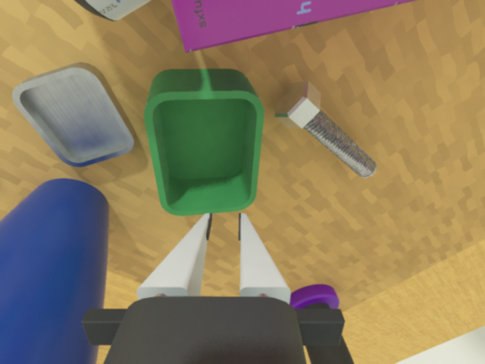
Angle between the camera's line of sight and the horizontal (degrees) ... 50
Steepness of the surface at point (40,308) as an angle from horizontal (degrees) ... 85
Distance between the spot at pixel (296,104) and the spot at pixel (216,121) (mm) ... 66
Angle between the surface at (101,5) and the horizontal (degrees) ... 54
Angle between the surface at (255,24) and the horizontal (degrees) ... 0
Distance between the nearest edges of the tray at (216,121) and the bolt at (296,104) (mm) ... 17
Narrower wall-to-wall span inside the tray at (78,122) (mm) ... 51
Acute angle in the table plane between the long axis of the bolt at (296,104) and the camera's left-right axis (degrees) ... 41
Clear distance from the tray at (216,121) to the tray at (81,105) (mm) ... 17
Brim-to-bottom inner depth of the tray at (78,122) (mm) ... 8
